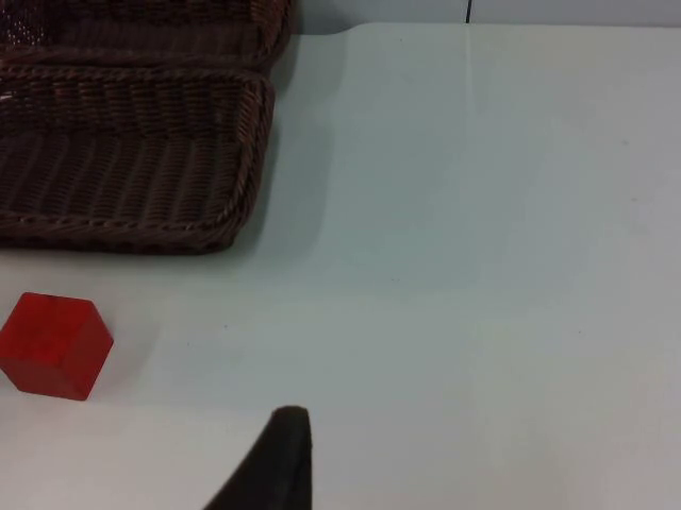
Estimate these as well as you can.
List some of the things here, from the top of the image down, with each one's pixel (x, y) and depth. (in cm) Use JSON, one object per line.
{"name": "brown wicker basket", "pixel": [249, 34], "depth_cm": 68.5}
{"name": "brown wicker basket", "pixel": [125, 159], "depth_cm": 56.6}
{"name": "red cube", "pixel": [55, 346], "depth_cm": 40.3}

